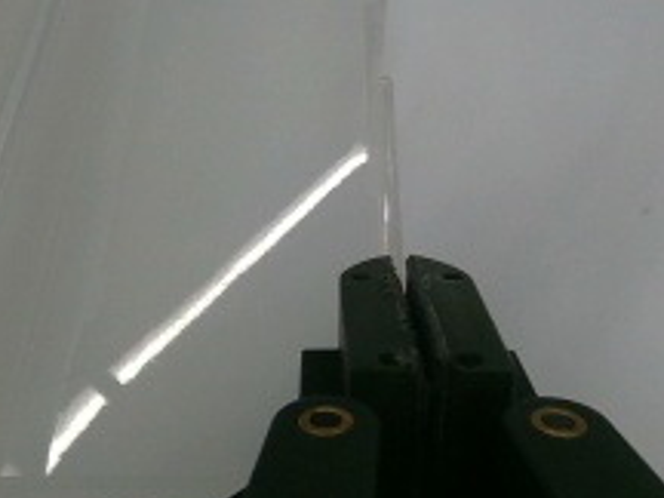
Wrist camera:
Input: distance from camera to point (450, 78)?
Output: 0.180 meters
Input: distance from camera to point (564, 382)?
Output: 0.136 meters
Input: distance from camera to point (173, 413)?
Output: 0.148 meters
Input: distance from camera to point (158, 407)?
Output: 0.151 meters
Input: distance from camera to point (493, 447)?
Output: 0.075 meters
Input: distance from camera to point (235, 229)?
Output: 0.173 meters
